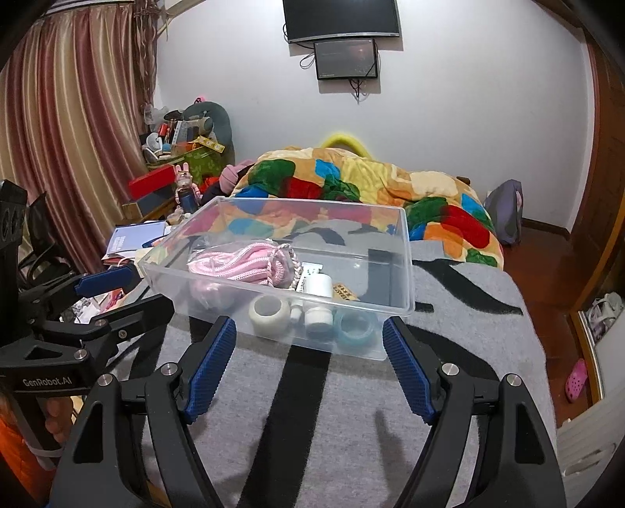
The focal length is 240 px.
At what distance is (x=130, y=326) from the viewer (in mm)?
103

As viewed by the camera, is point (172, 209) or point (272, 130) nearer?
point (172, 209)

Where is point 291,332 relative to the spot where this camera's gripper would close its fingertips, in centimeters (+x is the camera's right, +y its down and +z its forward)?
(-1.3, 2.5, 6.9)

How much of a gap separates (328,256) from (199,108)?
1925 mm

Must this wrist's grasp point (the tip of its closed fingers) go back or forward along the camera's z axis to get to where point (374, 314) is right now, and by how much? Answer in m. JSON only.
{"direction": "forward", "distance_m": 0.027}

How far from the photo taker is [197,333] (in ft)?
0.750

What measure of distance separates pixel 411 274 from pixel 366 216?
125 mm

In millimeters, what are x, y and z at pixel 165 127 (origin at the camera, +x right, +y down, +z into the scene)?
(-1185, -1103, 1545)

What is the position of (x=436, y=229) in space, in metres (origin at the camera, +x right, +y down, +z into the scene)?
(0.338, -0.077, 0.557)

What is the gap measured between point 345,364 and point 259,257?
0.150m

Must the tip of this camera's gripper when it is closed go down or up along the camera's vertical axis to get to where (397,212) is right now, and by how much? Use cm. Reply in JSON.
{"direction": "up", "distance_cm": 9.1}

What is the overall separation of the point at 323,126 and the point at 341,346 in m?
1.684

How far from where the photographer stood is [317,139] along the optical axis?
1602mm

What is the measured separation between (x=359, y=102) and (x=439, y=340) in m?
1.634

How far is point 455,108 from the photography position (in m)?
1.142

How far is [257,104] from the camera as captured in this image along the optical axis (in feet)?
4.968

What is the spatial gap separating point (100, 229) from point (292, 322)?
5.930 feet

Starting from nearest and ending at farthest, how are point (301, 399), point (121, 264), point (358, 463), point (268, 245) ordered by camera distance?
point (358, 463) → point (301, 399) → point (268, 245) → point (121, 264)

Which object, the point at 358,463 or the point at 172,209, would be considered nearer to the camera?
the point at 358,463

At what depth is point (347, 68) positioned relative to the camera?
3.787ft

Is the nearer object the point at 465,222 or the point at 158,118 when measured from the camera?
the point at 465,222

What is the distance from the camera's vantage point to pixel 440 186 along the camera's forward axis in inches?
27.77

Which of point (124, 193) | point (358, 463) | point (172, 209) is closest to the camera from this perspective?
point (358, 463)

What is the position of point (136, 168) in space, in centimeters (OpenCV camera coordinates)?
(-132.7, -71.1, 144.2)

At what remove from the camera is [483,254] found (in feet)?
1.627

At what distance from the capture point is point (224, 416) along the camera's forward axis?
0.515 ft

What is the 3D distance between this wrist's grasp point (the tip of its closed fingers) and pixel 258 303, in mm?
68
